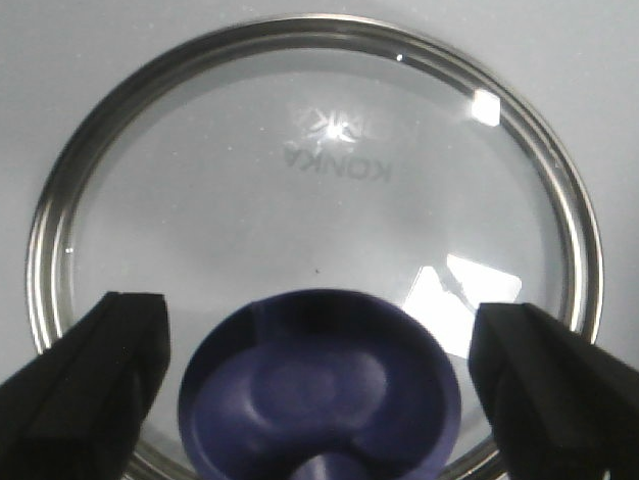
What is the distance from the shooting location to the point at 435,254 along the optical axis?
0.525ft

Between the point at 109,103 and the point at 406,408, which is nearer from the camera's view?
the point at 406,408

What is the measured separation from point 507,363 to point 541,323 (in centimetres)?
1.1

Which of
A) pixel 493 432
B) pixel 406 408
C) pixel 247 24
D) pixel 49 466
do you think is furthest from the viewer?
pixel 247 24

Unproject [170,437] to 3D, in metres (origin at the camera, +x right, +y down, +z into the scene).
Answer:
(-0.052, 0.069, 0.179)

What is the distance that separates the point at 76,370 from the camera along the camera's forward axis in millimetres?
79

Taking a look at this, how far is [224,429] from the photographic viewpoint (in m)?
0.112

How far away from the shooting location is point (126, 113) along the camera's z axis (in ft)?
0.482

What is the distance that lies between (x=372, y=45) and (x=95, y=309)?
0.327 ft

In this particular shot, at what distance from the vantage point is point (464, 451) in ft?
0.591

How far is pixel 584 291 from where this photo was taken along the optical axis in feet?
0.522

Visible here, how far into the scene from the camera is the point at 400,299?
164 millimetres

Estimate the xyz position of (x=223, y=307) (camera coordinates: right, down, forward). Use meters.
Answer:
(-0.032, 0.022, 0.165)

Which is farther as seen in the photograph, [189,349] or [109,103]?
[189,349]

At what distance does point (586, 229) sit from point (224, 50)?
120mm

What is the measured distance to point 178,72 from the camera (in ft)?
0.469

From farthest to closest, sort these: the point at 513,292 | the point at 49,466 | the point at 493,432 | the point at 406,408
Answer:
the point at 513,292 → the point at 406,408 → the point at 493,432 → the point at 49,466

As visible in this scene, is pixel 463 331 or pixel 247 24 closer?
pixel 247 24

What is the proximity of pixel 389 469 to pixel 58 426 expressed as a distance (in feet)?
0.238

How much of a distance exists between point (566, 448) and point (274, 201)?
106 mm

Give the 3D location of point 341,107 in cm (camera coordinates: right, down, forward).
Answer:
(0.6, -3.9, 14.6)

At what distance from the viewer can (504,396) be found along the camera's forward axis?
0.087m

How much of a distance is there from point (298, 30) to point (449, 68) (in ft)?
0.146
